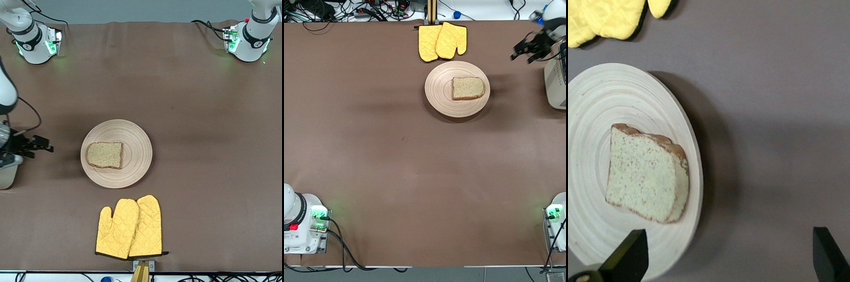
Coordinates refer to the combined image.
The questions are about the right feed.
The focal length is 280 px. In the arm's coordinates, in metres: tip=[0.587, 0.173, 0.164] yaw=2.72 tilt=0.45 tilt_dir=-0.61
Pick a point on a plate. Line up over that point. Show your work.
Plate: pixel (577, 115)
Going straight down, the gripper lands at: (802, 177)
Offset right in the image ≈ -0.339 m
Offset up in the image ≈ 0.078 m
Image right, in the arm's axes = (cos(yaw), sin(yaw)) = (cos(2.72), sin(2.72)) = (-0.912, 0.409)
Image up, in the arm's axes = (-sin(yaw), cos(yaw)) = (-0.409, -0.912)
Move = offset right * image right + offset up * image up = -0.339 * (-0.912, 0.409) + 0.078 * (-0.409, -0.912) = (0.277, -0.210) m
Target = tip + move = (0.587, 0.173) + (0.277, -0.210) = (0.864, -0.037) m
Length of the move = sqrt(0.277^2 + (-0.210)^2) = 0.348 m
Lined up before moving (within 0.02 m)? 0.348 >= 0.02, so no
